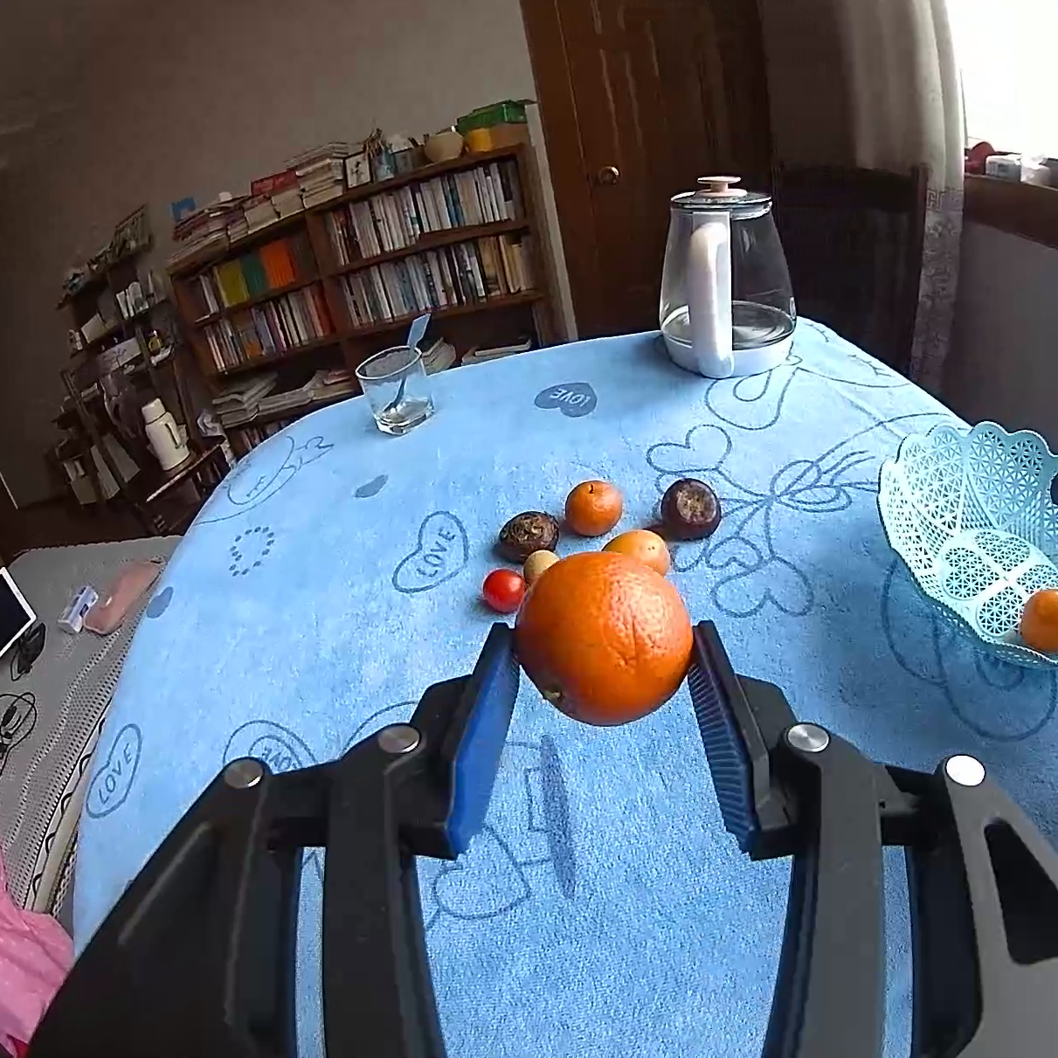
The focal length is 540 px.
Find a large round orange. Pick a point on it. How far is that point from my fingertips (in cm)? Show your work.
Where the fingertips would meet: pixel (600, 637), depth ≈ 13.1 cm
Large round orange: pixel (605, 638), depth ≈ 9.9 cm
Forward = object depth - fingertip depth = 9.9 - 13.1 = -3.2 cm
Right of the fingertips ≈ 0.1 cm
Down from the fingertips ≈ -0.8 cm
Total distance = sqrt(forward^2 + right^2 + down^2) = sqrt((-3.2)^2 + 0.1^2 + (-0.8)^2) = 3.3 cm
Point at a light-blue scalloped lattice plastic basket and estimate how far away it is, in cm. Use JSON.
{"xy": [969, 515], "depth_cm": 32.4}
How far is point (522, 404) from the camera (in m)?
0.553
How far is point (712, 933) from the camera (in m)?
0.161
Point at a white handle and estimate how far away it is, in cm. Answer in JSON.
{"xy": [707, 263], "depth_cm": 43.6}
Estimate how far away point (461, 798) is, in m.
0.066
